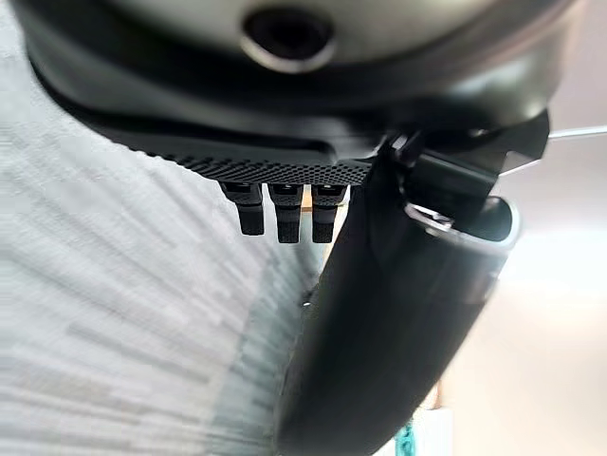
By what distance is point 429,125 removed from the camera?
0.06 meters

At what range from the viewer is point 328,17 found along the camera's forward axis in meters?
0.04

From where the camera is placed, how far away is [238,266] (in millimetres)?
1243

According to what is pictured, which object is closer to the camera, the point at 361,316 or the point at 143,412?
the point at 361,316

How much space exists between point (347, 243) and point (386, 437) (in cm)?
5.9

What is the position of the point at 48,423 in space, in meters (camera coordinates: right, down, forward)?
(-0.613, 0.420, 0.642)

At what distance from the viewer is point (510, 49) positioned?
4.9cm

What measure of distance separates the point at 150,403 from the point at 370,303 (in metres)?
1.09

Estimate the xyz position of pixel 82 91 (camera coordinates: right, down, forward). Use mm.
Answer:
(-41, -26, 50)

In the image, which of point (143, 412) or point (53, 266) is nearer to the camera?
point (53, 266)

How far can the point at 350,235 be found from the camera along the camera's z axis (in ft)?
0.24

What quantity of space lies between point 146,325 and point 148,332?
0.076ft

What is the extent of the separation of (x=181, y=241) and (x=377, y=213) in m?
1.04

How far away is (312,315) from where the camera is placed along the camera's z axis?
88mm

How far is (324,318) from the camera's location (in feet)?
0.26

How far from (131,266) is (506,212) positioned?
3.212 ft

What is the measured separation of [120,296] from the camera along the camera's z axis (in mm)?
818

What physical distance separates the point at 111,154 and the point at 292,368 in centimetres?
93.0

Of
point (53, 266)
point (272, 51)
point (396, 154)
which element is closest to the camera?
point (272, 51)

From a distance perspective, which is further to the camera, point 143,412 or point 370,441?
point 143,412

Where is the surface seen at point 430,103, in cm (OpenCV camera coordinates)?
(2.2, -2.7, 5.7)

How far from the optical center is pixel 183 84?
0.05 metres

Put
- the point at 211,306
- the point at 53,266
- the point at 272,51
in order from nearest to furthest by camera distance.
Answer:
the point at 272,51 < the point at 53,266 < the point at 211,306
